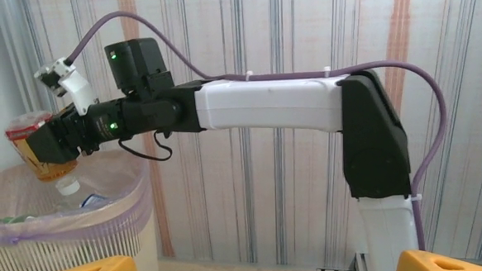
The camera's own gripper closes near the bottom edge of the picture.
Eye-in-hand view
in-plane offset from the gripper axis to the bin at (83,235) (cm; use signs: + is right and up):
[-23.4, -21.1]
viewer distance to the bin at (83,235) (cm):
41.6
